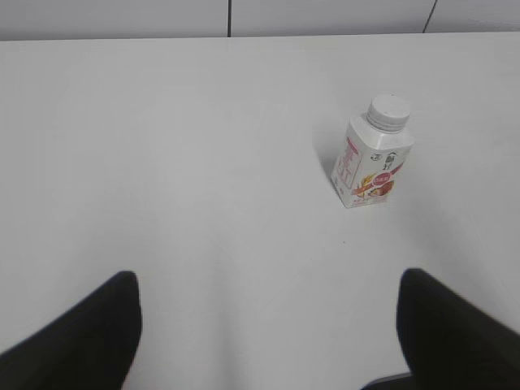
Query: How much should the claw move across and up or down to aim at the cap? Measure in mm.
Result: right: 102 / up: 10
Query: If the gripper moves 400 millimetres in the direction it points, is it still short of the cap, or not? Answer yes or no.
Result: no
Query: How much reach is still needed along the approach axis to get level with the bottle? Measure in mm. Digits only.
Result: 244
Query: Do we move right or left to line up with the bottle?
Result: right
